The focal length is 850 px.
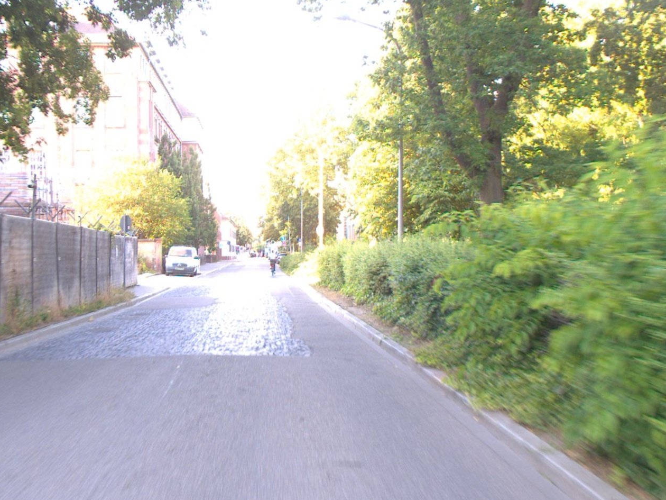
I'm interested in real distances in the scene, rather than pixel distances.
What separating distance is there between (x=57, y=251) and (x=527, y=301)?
14.8 metres

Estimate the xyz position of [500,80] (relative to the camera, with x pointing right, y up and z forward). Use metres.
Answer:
(4.52, 4.39, 23.37)

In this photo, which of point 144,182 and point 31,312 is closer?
point 31,312

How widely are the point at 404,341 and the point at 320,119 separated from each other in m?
58.4

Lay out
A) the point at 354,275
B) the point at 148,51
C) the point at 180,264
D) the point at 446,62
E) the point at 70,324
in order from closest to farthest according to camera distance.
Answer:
the point at 148,51, the point at 70,324, the point at 446,62, the point at 354,275, the point at 180,264

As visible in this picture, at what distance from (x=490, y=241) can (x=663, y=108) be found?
20695 mm

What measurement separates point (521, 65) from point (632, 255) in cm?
2065

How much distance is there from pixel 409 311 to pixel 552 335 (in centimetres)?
824

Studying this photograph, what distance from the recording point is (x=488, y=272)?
9.48 metres

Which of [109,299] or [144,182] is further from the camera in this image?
[144,182]

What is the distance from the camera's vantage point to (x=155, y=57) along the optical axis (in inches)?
720

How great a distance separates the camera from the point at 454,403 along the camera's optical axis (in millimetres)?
9158

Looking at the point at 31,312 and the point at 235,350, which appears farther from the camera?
the point at 31,312

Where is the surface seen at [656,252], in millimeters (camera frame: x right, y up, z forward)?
(2020, -14, 5431)

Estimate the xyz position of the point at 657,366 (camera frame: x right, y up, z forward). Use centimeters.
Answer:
(185, -63, 496)

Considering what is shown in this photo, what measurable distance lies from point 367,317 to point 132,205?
39798mm

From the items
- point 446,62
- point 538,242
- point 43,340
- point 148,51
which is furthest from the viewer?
point 446,62

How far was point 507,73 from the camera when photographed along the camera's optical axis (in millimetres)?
22836

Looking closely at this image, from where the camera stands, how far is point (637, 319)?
513 cm

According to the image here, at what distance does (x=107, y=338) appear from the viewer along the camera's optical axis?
1769 cm

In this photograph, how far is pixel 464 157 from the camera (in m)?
24.4

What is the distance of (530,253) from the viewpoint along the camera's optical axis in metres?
8.97

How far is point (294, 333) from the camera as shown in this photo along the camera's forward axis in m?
17.7
